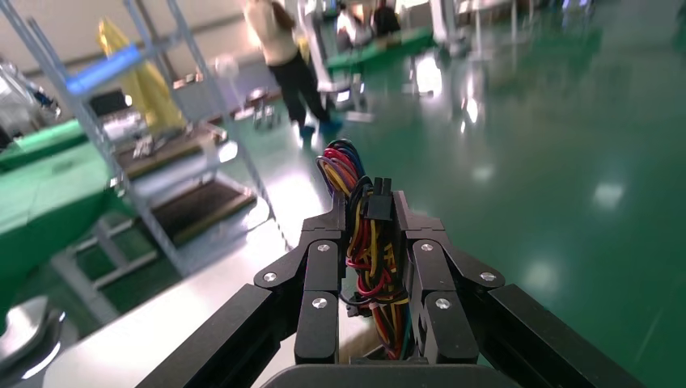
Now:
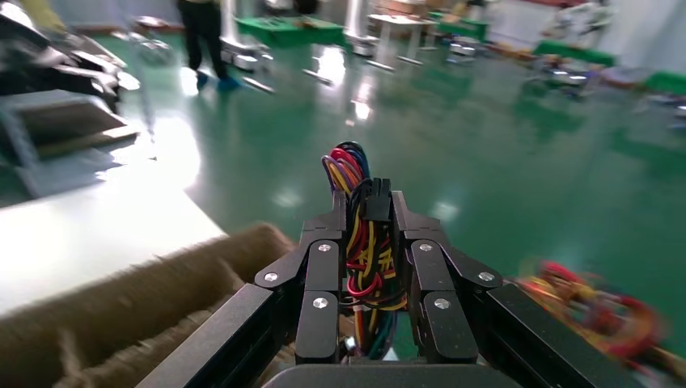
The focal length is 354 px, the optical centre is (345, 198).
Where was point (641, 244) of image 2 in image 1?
out of view
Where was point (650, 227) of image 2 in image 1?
out of view
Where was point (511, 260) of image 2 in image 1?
out of view
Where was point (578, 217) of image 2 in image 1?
out of view
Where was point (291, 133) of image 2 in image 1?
[403, 156]
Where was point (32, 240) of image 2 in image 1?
[155, 340]
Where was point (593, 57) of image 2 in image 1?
out of view
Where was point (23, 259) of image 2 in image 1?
[146, 366]
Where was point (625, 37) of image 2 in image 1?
out of view
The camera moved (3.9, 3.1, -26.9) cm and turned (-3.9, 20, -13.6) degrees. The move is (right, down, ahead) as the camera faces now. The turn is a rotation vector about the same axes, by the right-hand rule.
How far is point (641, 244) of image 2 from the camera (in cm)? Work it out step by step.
In image 1: out of view, so can't triangulate
Depth ~ 243.6 cm
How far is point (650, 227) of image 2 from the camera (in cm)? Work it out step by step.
In image 1: out of view, so can't triangulate
Depth ~ 261.9 cm
